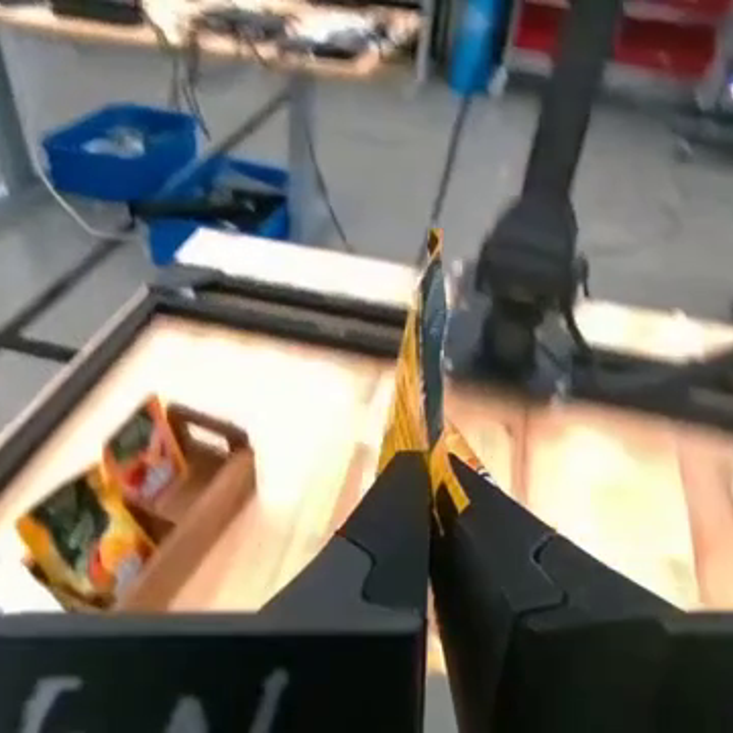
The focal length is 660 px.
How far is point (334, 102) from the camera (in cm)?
392.6
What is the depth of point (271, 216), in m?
2.39
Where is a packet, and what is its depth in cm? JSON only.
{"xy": [88, 542], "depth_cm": 40.6}
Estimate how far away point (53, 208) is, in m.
2.72
